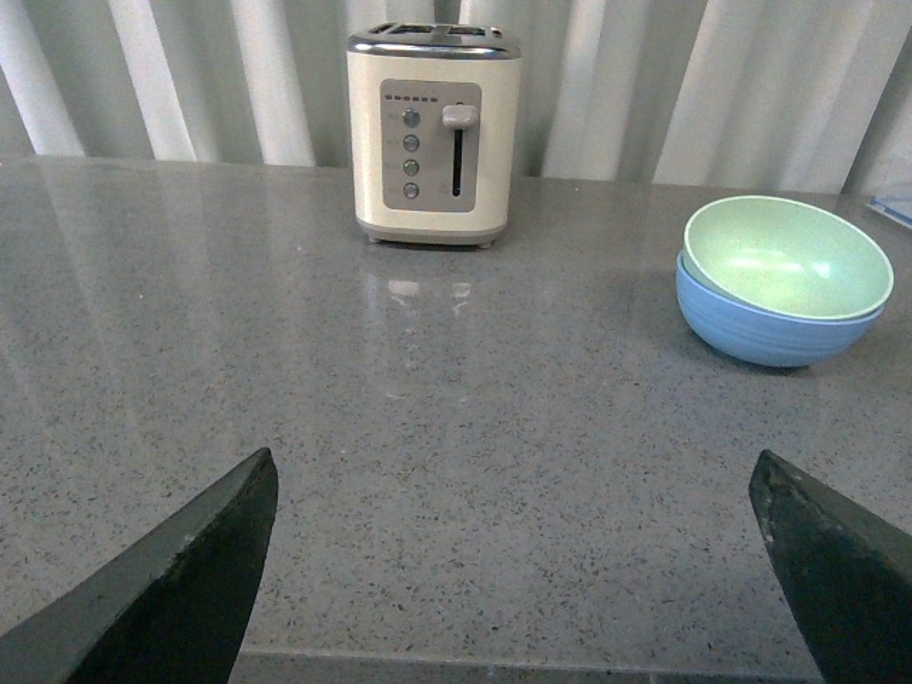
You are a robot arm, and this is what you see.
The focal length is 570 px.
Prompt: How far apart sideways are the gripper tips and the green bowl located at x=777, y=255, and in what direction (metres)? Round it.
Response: 0.24 m to the right

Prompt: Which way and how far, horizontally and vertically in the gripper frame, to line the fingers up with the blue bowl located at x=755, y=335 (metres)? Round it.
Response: 0.18 m to the right, 0.10 m down

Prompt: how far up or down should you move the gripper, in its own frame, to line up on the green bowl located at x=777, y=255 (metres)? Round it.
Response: 0.09 m down

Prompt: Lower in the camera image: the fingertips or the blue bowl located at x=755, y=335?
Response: the fingertips

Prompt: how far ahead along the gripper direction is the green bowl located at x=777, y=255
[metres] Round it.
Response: 0.34 m

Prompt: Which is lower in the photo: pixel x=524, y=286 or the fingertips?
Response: the fingertips

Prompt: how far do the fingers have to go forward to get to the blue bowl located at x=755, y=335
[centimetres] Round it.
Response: 24 cm

